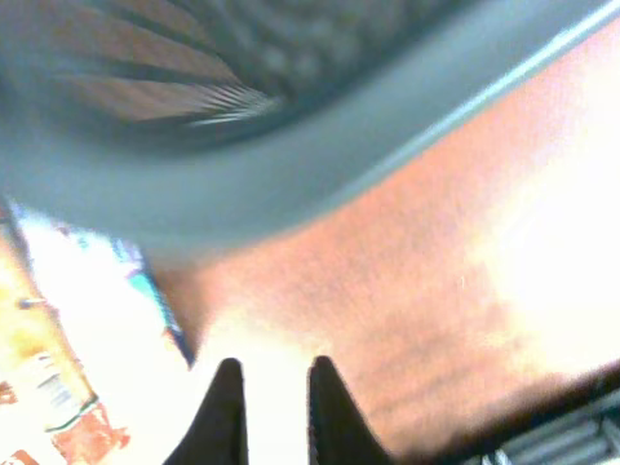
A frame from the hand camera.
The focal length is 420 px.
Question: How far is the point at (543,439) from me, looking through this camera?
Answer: 37.2 centimeters from the camera.

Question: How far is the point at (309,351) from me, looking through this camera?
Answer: 38.5 centimeters from the camera.

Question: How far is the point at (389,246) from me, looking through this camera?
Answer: 35.9 centimeters from the camera.

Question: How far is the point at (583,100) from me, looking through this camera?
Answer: 32.6 centimeters from the camera.

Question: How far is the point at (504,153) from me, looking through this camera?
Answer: 33.8 centimeters from the camera.

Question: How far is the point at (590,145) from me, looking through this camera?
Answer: 33.3 centimeters from the camera.

